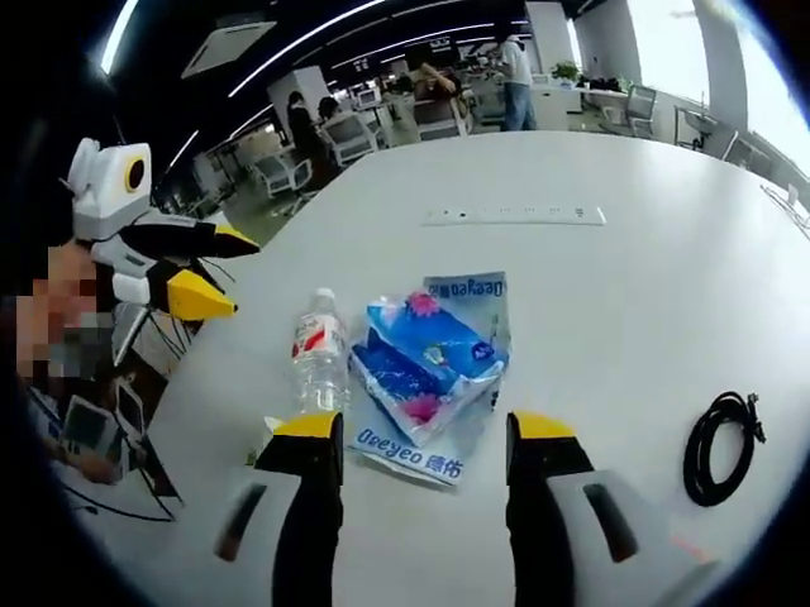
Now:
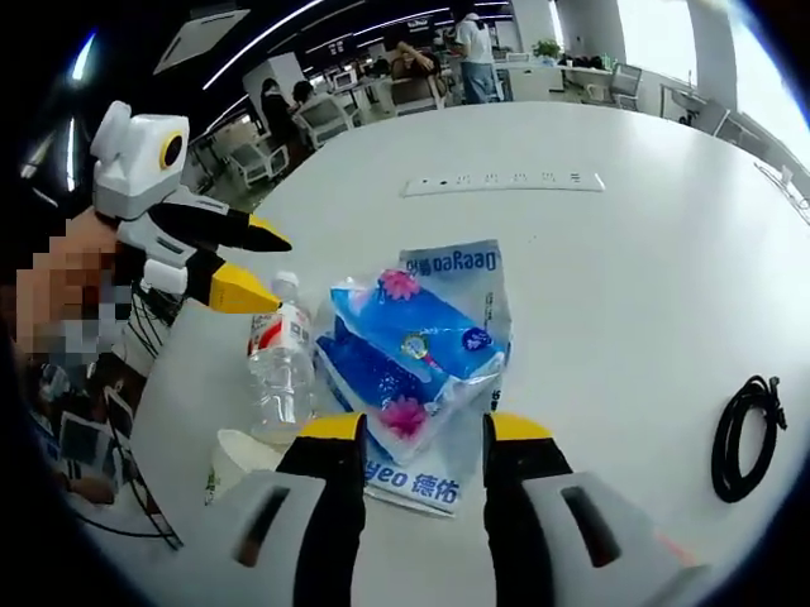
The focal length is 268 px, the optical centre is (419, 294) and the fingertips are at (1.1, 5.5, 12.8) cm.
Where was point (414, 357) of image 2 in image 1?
[433, 362]
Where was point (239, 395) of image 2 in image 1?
[281, 388]
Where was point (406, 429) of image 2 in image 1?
[424, 418]
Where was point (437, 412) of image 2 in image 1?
[449, 403]
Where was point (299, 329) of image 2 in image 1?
[338, 337]
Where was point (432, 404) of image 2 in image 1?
[445, 396]
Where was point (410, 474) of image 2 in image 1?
[425, 454]
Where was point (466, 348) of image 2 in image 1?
[474, 357]
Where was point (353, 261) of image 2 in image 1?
[381, 280]
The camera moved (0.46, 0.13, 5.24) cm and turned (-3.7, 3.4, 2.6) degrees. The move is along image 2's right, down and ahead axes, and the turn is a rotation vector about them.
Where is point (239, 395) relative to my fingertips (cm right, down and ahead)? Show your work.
Same point in image 1: (281, 388)
Lens distortion: too large to triangulate
Depth ≈ 22.2 cm
Right of the camera ≈ -19.1 cm
Down from the camera ≈ 10.8 cm
Offset = (right, down, depth) − fingertips = (-19.1, 10.8, 22.2) − (1.1, 5.5, 12.8) = (-20.2, 5.3, 9.4) cm
Between the fingers? no
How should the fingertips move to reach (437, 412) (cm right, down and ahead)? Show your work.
Same point in image 1: (449, 403)
Lens distortion: small
Corrected for the turn = (449, 403) rotated by (3.7, -3.4, -2.6) degrees = (437, 382)
Parallax in y = 382 − 412 = -30 px
Pixels from centre = 382 − 294 = 88 px
Depth = (focal length × move down − pixels from centre × move ahead) / parallax = (268 × 0.13 − 88 × 5.24) / (-30) = (34.84 − 461.12) / (-30) = -426.28 / (-30) = 14.2 cm
Right of the camera ≈ 1.0 cm
Down from the camera ≈ 6.8 cm
Offset = (right, down, depth) − fingertips = (1.0, 6.8, 14.2) − (1.1, 5.5, 12.8) = (-0.1, 1.3, 1.4) cm
Between the fingers? maybe
